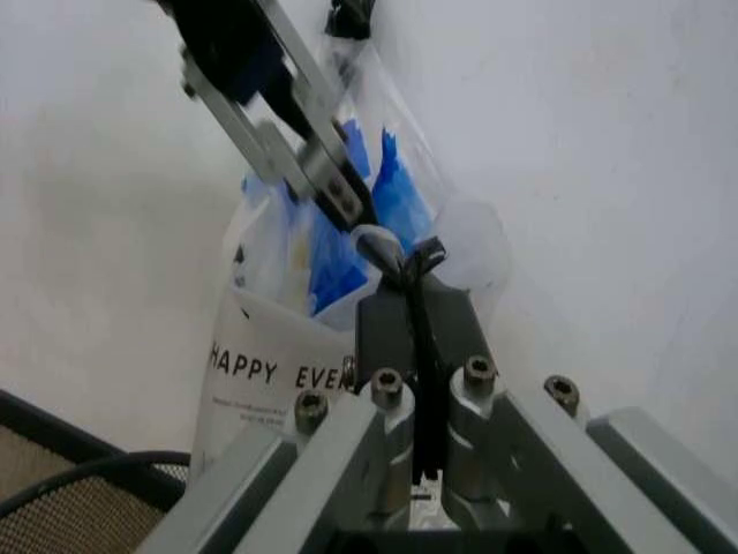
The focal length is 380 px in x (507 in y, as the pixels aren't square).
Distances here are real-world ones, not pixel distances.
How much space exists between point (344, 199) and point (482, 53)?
0.939 feet

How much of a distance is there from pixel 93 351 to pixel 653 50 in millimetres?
782

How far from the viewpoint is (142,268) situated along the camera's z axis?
0.54m

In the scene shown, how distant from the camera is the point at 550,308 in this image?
0.41 m

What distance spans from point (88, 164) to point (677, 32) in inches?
28.40

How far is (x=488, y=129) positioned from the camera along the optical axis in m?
0.40

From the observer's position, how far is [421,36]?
404mm

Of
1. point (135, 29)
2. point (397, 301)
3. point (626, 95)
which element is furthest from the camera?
point (135, 29)

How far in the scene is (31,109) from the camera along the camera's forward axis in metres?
0.54

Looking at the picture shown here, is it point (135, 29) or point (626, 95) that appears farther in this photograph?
point (135, 29)

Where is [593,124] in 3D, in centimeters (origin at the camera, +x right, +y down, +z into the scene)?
(23.4, -11.9, 37.8)

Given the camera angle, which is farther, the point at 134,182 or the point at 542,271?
the point at 134,182

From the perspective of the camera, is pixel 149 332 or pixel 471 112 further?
pixel 149 332

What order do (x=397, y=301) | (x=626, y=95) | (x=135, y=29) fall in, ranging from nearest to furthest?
1. (x=397, y=301)
2. (x=626, y=95)
3. (x=135, y=29)

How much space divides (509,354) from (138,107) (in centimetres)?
53.3

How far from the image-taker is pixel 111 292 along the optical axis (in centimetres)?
55.5

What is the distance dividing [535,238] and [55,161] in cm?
66.5

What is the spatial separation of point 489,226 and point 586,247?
10.2 centimetres

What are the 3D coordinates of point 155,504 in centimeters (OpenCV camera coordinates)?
(-33.3, 26.9, 58.6)

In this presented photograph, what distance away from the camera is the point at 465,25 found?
1.287 ft

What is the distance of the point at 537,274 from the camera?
41.2cm

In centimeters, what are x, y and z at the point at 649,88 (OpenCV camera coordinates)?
(28.0, -14.1, 36.2)

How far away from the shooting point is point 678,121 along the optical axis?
36.1cm
